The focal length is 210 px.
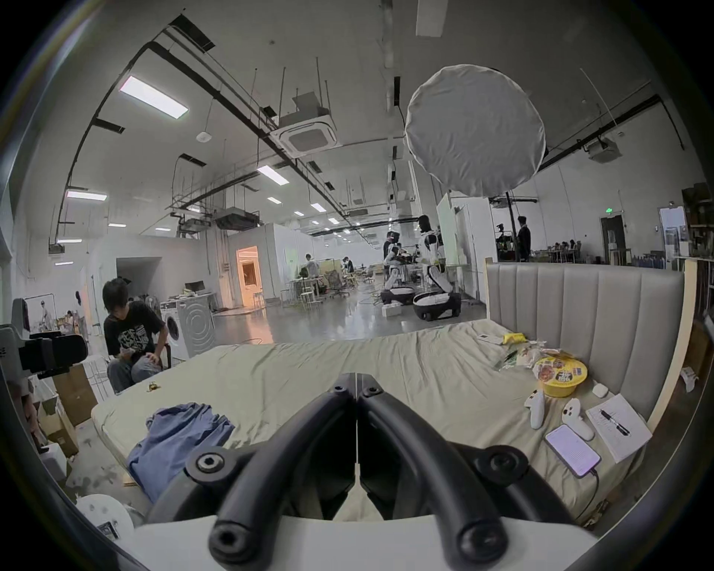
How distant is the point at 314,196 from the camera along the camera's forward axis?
24.846 feet

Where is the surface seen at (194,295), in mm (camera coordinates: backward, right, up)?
(-2415, -2311, -138)

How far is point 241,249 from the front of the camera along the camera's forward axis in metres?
7.273

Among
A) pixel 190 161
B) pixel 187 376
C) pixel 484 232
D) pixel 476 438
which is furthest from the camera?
pixel 190 161

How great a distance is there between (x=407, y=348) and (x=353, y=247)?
694.0cm

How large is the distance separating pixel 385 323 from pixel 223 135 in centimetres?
645.4

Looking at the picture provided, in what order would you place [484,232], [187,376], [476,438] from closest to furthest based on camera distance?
1. [476,438]
2. [187,376]
3. [484,232]

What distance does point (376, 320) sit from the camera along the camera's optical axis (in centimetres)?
359.7

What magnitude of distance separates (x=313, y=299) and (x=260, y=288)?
2.686m

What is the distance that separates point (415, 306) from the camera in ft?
10.051

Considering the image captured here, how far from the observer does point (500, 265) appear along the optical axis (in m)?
0.962

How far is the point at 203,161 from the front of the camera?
4927 mm

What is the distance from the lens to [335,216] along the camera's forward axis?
7898mm

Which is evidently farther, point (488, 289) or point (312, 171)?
point (312, 171)

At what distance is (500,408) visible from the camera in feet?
1.406

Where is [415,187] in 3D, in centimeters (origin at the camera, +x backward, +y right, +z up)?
(-593.9, 180.7, 302.9)

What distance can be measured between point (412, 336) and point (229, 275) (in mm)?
8102

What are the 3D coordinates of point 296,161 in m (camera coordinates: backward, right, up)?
(-4.576, -1.535, 3.130)

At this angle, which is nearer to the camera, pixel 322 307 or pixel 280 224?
pixel 322 307

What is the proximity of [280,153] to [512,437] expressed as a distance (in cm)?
518.1

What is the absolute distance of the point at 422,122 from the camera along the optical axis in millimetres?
955

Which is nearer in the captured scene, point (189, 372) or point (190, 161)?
point (189, 372)

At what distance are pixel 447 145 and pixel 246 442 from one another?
5.324 ft
